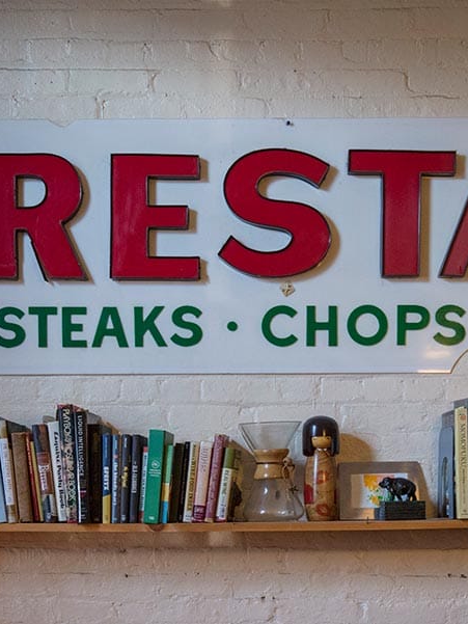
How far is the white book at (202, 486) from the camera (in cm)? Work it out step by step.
Edge pixels: (206, 441), (197, 522)
True span ~ 20.4 cm
Span in the image = sqrt((206 - 197)**2 + (522 - 441)**2) = 81 px
Focal length ~ 940 px
Depth = focal length * true span / span in the image = 940 * 20.4 / 81 = 236.7 cm
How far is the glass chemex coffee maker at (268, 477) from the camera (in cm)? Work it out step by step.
Edge pixels: (268, 421), (271, 522)
True span ~ 25.9 cm
Span in the image = sqrt((271 - 268)**2 + (522 - 421)**2) = 101 px
Depth = focal length * true span / span in the image = 940 * 25.9 / 101 = 241.0 cm
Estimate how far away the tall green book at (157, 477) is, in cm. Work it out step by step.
Edge pixels: (161, 429), (152, 524)
True span ~ 23.8 cm
Span in the image = sqrt((161 - 152)**2 + (524 - 429)**2) = 95 px
Depth = focal length * true span / span in the image = 940 * 23.8 / 95 = 235.5 cm
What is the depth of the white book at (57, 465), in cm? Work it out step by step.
Edge pixels: (52, 420), (63, 522)
True span ~ 25.9 cm
Span in the image = sqrt((63 - 52)**2 + (522 - 420)**2) = 103 px
Depth = focal length * true span / span in the image = 940 * 25.9 / 103 = 236.4 cm
